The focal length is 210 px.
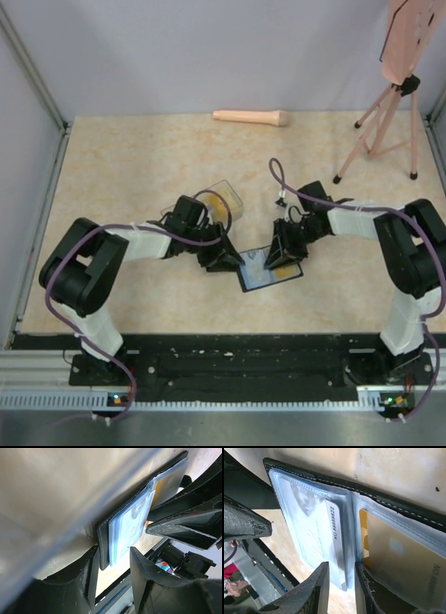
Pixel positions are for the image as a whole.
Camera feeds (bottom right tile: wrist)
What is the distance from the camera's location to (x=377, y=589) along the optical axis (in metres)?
0.093

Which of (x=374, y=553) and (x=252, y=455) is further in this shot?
(x=252, y=455)

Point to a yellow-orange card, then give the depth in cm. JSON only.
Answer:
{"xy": [407, 562], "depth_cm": 10.4}

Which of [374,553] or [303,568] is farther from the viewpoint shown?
[303,568]

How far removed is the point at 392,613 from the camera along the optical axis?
65mm

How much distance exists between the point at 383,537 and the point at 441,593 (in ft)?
0.124

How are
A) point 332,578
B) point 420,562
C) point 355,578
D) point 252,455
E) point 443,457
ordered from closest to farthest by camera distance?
point 443,457 < point 420,562 < point 355,578 < point 332,578 < point 252,455

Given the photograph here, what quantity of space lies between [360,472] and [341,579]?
8.8 cm

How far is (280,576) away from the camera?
38.5 centimetres

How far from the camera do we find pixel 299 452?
0.451 feet

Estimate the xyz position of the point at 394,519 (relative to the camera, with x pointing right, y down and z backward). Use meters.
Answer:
(0.028, -0.005, -0.097)

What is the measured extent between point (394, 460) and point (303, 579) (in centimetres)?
23.0

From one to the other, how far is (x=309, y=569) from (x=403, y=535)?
16.2 cm

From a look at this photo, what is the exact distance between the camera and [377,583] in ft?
0.330

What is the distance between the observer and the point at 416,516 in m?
0.087

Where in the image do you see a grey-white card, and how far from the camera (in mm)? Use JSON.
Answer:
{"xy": [311, 528], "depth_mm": 155}

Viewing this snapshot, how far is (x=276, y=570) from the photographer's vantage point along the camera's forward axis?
380mm

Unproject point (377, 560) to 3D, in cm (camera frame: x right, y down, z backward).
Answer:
(2.5, 1.7, -12.3)

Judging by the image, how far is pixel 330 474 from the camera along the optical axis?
12.4 centimetres
